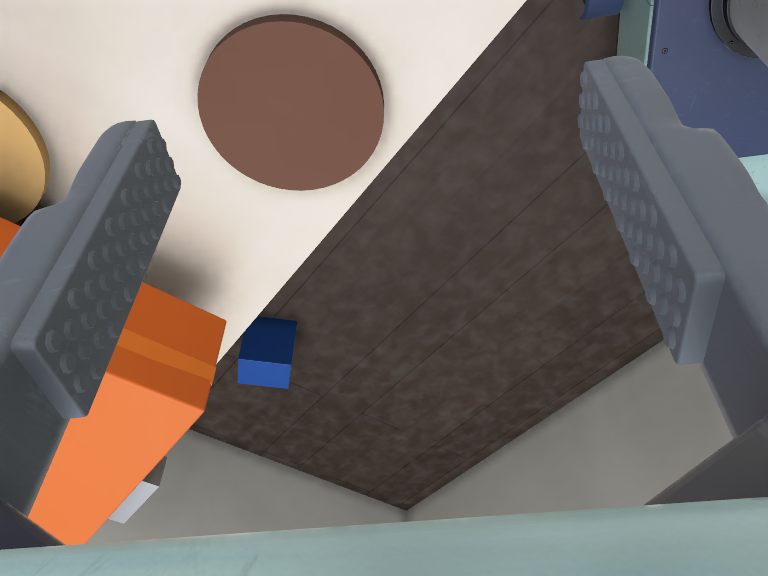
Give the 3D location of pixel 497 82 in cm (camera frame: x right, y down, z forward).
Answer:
(20.4, -36.9, 120.3)

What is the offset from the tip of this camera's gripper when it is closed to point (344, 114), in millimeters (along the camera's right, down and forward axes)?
(-20, -72, 267)

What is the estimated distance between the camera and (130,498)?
19.93 inches

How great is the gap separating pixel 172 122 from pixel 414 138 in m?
0.907

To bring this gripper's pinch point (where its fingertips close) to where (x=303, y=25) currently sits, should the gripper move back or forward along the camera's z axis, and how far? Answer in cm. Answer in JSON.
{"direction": "forward", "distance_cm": 23.1}

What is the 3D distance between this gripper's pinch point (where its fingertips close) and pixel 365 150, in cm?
28.9

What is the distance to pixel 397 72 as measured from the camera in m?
0.391

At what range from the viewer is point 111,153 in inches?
4.70

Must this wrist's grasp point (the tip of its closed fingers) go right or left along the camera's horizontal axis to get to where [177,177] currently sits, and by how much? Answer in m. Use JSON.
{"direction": "left", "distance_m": 0.039}

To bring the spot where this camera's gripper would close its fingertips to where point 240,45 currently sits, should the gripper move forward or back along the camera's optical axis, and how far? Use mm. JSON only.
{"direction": "forward", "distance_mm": 239}

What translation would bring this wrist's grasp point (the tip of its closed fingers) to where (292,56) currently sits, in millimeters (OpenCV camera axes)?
(-48, -98, 243)

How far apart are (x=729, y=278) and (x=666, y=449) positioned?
5.266 feet

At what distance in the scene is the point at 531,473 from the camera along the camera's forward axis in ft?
6.043

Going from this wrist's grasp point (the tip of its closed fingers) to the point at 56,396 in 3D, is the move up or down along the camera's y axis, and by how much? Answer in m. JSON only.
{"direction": "down", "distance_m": 0.046}

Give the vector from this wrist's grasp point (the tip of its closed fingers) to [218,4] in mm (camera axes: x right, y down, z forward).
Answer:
(-87, -123, 234)

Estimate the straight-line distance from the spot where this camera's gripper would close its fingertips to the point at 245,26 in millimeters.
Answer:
270

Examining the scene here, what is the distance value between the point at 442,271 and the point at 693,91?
2.244 ft

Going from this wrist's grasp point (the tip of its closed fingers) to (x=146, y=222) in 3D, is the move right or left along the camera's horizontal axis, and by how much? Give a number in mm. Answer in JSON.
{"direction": "left", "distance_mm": 40}

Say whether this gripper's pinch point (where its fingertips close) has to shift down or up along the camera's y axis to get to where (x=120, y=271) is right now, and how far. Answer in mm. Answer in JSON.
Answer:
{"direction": "down", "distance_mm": 29}

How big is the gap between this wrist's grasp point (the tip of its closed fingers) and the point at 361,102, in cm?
27.3
